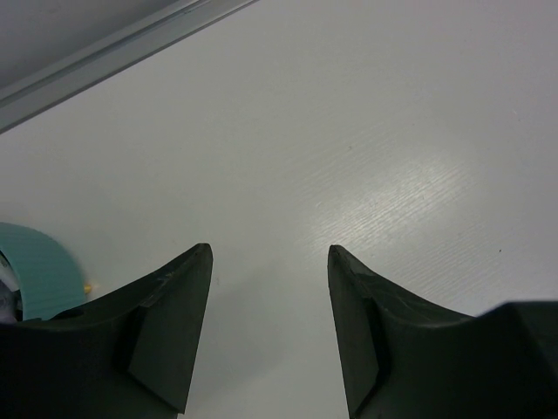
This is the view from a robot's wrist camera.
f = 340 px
**Question:** More than 70 centimetres between the camera and pixel (x=279, y=34)?
1: Yes
2: No
**Answer:** 2

**Question:** Taking depth into account, what's the distance between pixel (x=438, y=236) and pixel (x=59, y=19)?
1: 24.0 centimetres
2: 42.8 centimetres
**Answer:** 2

**Question:** Less than 17 centimetres between the lens and pixel (x=430, y=161)?
1: Yes
2: No
**Answer:** 2

**Question:** How far away from the viewer does pixel (x=438, y=236) sit?
1: 21.3 centimetres
2: 31.6 centimetres
**Answer:** 2

**Question:** Estimate the distance from the camera to pixel (x=109, y=75).
1: 34.6 centimetres
2: 65.8 centimetres
**Answer:** 1

